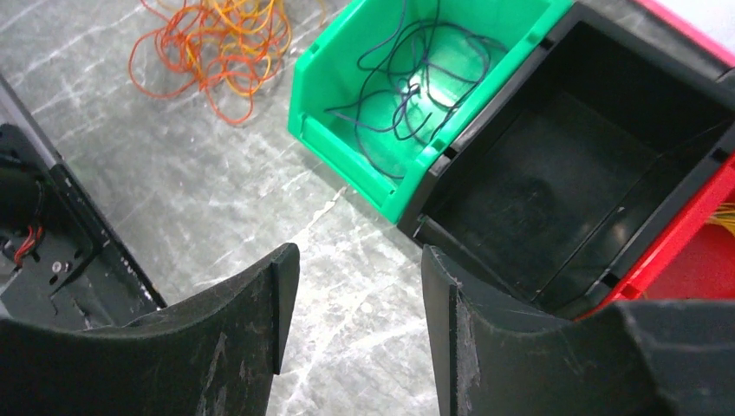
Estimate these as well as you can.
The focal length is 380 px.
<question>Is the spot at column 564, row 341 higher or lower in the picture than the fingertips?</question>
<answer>In the picture, the spot at column 564, row 341 appears lower than the fingertips.</answer>
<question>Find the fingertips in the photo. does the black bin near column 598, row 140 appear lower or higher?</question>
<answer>In the photo, the black bin near column 598, row 140 appears higher than the fingertips.</answer>
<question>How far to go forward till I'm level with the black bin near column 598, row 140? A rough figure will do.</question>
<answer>That'd be 14 centimeters.</answer>
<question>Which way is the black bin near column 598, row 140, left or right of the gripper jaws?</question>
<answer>Looks like right.</answer>
